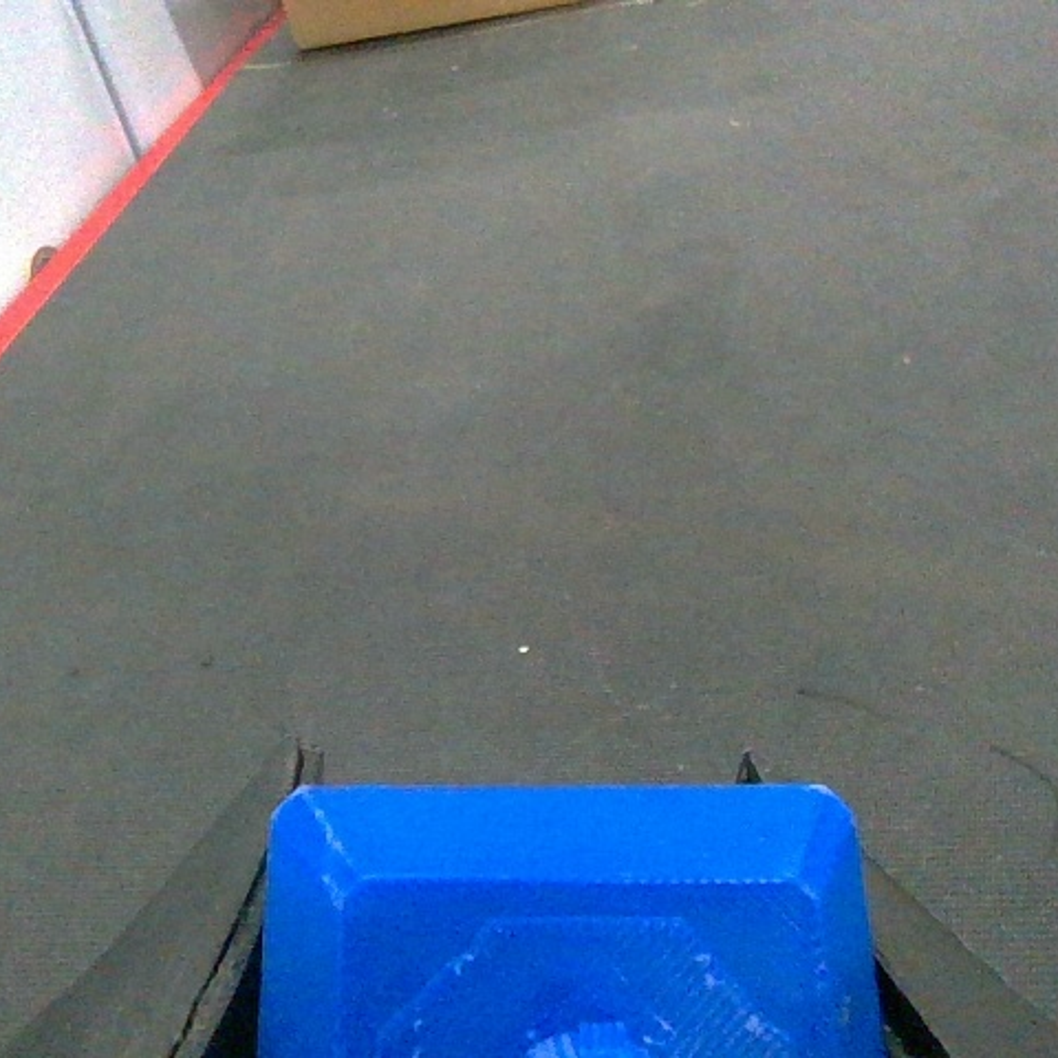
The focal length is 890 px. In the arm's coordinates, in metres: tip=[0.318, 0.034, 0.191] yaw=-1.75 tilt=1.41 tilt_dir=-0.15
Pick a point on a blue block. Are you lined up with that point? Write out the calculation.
Blue block: pixel (594, 920)
Going straight down, the gripper lands: below the picture
Gap right in the picture ≈ 0.005 m
Gap up in the picture ≈ -0.031 m (as if seen from straight overhead; perspective puts the point's pixel above the landing spot)
Picture right, in the arm's axes = (cos(yaw), sin(yaw)) = (cos(-1.75), sin(-1.75)) = (-0.178, -0.984)
Picture up, in the arm's axes = (-sin(yaw), cos(yaw)) = (0.984, -0.178)
Move = gap right * picture right + gap up * picture up = 0.005 * (-0.178, -0.984) + (-0.031) * (0.984, -0.178) = (-0.031, 0.001) m
Goal = tip + move = (0.318, 0.034) + (-0.031, 0.001) = (0.287, 0.035) m
Length of the move = sqrt((-0.031)^2 + 0.001^2) = 0.031 m
Lined up (within 0.02 m)? 0.031 >= 0.02, so no
